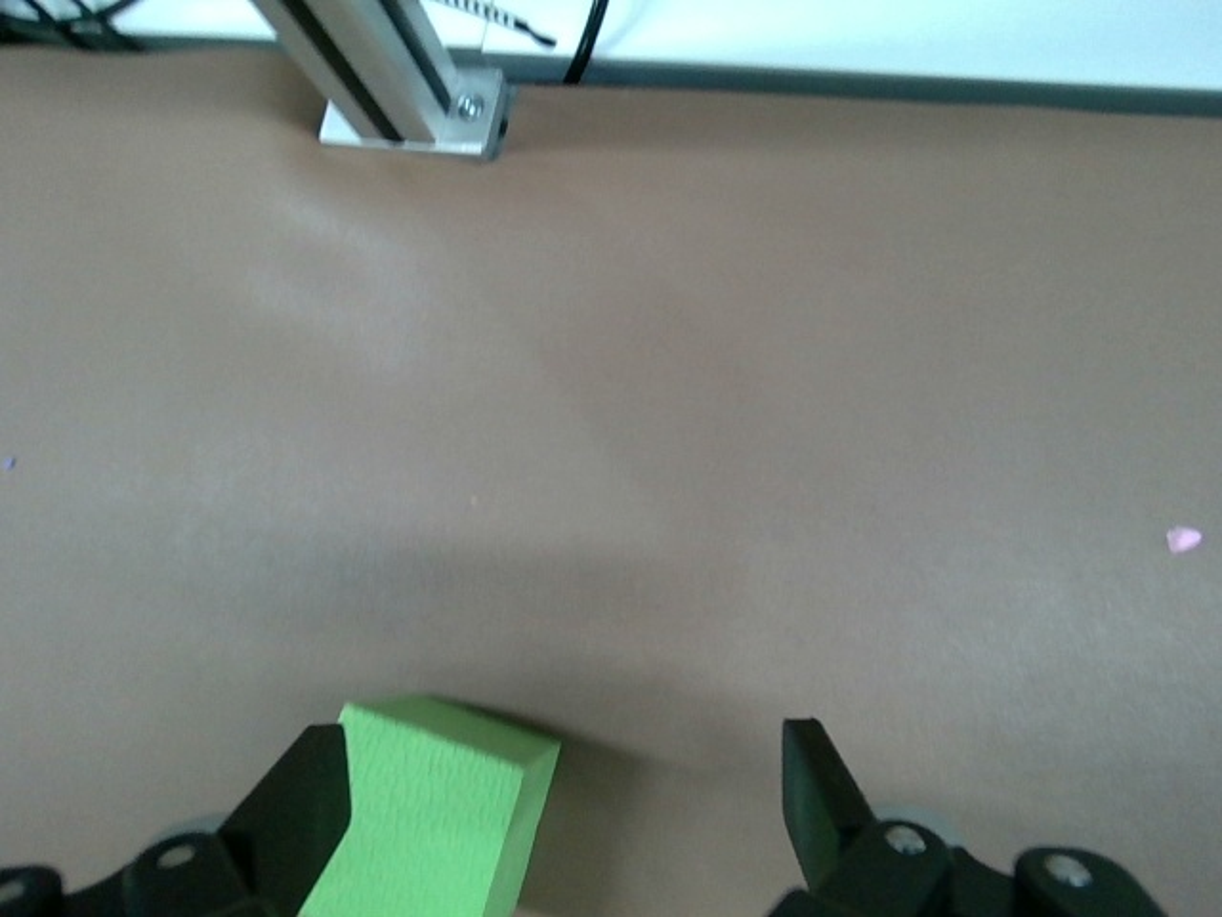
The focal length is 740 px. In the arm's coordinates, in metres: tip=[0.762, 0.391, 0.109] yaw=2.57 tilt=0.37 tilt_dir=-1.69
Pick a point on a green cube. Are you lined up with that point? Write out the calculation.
Green cube: pixel (451, 782)
Where the gripper would land: (634, 686)
Gap right in the picture ≈ -0.047 m
Gap up in the picture ≈ -0.022 m
Picture right, in the arm's axes = (cos(yaw), sin(yaw)) = (cos(2.57), sin(2.57)) = (-0.841, 0.541)
Picture up, in the arm's axes = (-sin(yaw), cos(yaw)) = (-0.541, -0.841)
Move = gap right × picture right + gap up × picture up = -0.047 × (-0.841, 0.541) + (-0.022) × (-0.541, -0.841) = (0.051, -0.007) m
New position = tip + move = (0.762, 0.391) + (0.051, -0.007) = (0.813, 0.384) m
Distance to move = √(0.051² + (-0.007)²) = 0.051 m
Lined up (within 0.02 m)? 0.051 ≥ 0.02, so no
